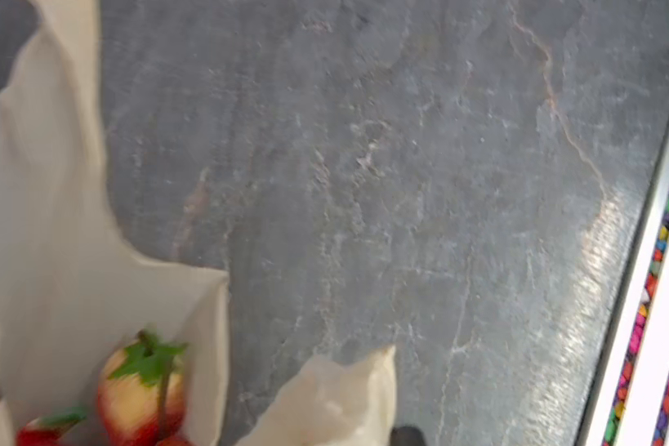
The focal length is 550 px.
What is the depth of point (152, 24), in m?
0.437
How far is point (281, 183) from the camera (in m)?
0.403
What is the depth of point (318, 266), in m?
0.386
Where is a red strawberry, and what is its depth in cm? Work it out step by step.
Location: (140, 398)
Endpoints: (96, 399), (184, 397)
Span in the image = √((184 - 96)² + (399 - 397)²) = 88 px
Physical span ≈ 4.4 cm
Depth = focal length × physical span / span in the image = 550 × 4.4 / 88 = 27.5 cm
